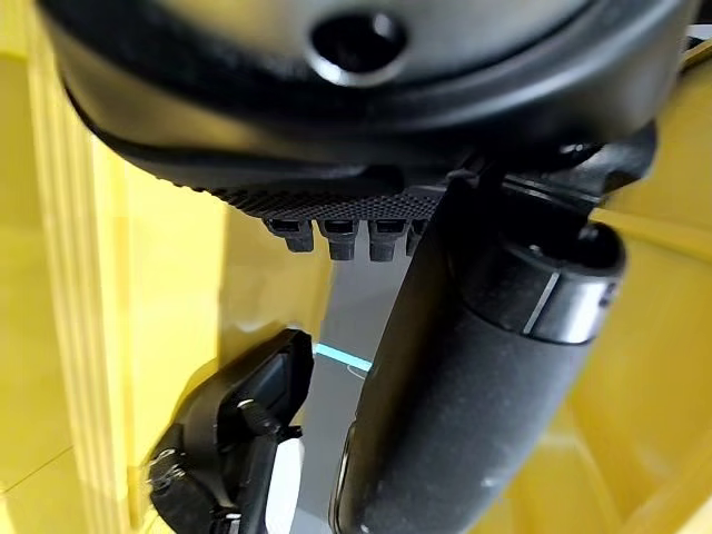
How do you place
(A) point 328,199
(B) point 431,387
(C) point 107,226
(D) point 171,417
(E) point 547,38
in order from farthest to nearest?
(D) point 171,417 > (C) point 107,226 > (A) point 328,199 > (B) point 431,387 > (E) point 547,38

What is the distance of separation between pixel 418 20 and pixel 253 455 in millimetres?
340

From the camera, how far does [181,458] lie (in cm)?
31.3

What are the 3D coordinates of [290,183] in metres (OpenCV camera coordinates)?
(-0.015, -0.020, 0.063)

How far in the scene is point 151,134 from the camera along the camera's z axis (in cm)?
5.4

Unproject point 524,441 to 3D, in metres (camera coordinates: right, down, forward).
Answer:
(0.031, 0.031, 0.066)

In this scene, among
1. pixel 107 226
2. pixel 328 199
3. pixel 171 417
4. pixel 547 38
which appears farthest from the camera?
pixel 171 417

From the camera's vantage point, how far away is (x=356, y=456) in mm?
88

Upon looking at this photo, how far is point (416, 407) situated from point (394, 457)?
1.7 centimetres

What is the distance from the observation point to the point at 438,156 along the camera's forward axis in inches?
2.11

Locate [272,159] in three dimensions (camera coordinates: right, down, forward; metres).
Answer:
(-0.016, -0.021, 0.056)

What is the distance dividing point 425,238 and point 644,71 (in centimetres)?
3.8

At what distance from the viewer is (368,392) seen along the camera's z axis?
0.081m

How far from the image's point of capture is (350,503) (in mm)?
94

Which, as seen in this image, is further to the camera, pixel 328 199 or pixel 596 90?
pixel 328 199

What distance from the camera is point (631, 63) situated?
39 mm

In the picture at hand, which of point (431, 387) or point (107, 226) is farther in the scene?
point (107, 226)

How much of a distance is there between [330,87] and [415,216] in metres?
0.056

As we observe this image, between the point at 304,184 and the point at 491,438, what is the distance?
0.201ft

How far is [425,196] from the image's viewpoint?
8.4cm

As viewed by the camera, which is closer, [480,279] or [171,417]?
[480,279]

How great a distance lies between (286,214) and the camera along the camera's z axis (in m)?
0.101
